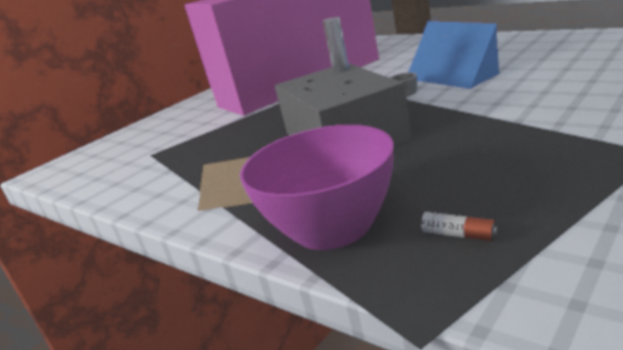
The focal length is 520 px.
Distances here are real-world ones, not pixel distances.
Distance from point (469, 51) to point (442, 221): 349mm
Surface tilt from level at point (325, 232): 62 degrees
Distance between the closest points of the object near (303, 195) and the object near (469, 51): 257mm
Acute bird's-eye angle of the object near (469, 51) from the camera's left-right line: 55 degrees
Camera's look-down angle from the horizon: 25 degrees
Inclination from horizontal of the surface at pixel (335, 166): 65 degrees
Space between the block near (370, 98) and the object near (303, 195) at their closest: 48mm
